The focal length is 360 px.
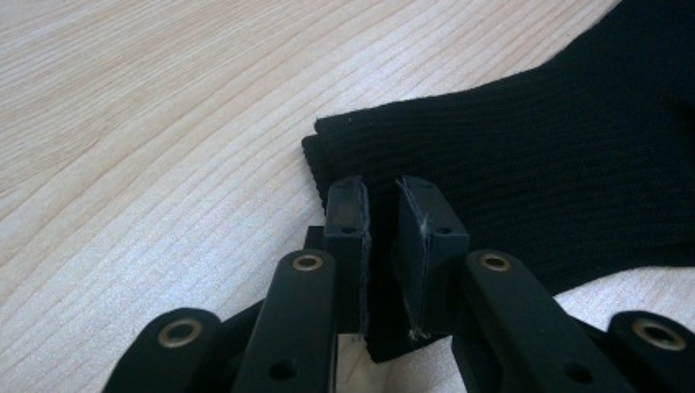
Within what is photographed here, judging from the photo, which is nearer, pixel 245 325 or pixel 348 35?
pixel 245 325

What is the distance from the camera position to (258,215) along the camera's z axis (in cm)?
11.9

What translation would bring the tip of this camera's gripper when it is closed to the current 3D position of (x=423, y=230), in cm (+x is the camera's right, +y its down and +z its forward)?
(0.5, 0.0, -4.0)

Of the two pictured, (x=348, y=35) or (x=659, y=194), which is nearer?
(x=659, y=194)

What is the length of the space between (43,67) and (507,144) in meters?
0.183

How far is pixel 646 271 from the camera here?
101 mm

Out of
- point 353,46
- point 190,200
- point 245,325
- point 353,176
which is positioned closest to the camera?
point 245,325

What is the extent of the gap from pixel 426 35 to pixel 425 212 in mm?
105

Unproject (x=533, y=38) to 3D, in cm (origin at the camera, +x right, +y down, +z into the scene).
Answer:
(8.0, -6.7, 15.1)

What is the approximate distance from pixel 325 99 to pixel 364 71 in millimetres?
21

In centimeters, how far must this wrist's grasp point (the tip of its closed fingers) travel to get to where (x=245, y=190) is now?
4.7

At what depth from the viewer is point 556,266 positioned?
0.093 metres

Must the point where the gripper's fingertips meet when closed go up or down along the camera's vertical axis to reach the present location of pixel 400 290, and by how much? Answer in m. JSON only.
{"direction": "down", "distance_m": 0.018}

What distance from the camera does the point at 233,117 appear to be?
135mm

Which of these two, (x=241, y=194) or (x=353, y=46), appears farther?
(x=353, y=46)

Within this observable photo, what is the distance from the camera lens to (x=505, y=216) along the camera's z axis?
0.097 meters

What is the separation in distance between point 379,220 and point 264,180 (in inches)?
1.89

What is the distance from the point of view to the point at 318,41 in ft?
0.495

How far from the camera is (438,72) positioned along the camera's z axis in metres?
0.143

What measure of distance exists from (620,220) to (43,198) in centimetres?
18.2

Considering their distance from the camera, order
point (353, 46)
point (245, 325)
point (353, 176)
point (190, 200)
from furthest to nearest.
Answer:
point (353, 46) > point (190, 200) > point (353, 176) > point (245, 325)

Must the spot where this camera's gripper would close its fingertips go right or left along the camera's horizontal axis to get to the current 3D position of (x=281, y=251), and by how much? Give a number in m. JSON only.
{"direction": "left", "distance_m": 0.031}

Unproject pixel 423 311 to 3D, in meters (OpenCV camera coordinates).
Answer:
(0.017, 0.025, 0.075)

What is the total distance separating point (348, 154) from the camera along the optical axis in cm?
10.2

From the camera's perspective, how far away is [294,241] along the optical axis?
11.5 cm

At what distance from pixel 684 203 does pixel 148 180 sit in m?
0.166

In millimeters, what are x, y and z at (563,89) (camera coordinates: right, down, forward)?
(77, -38, 124)
